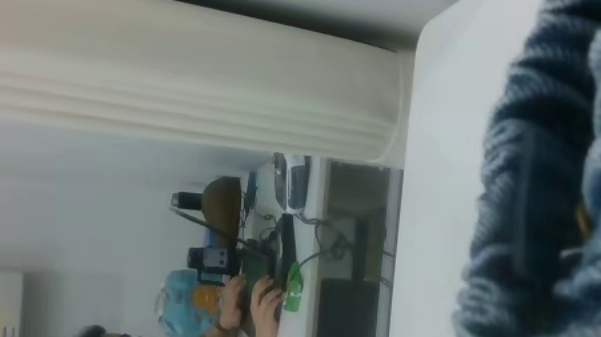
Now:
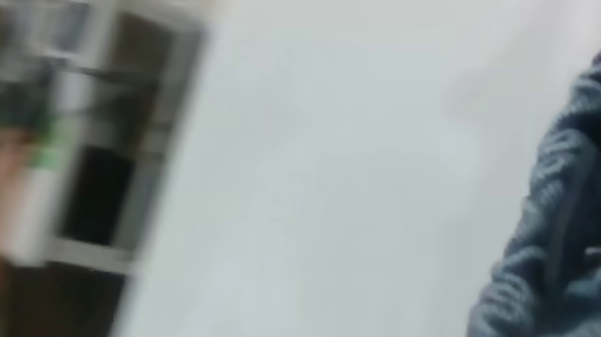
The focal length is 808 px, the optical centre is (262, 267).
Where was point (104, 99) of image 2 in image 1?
[336, 237]
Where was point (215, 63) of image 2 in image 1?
[413, 209]
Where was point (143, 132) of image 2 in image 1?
[376, 258]
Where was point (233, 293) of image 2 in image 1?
out of view
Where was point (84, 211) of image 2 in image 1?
out of view
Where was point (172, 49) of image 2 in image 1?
[388, 180]
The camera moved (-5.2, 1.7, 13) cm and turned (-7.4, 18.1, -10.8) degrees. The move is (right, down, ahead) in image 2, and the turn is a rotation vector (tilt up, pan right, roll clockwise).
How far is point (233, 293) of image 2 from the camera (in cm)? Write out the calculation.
Match in image 1: out of view, so can't triangulate
Depth by eye ≈ 63.4 cm
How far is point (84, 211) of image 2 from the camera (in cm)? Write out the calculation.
Match in image 1: out of view, so can't triangulate
Depth by eye ≈ 166.4 cm
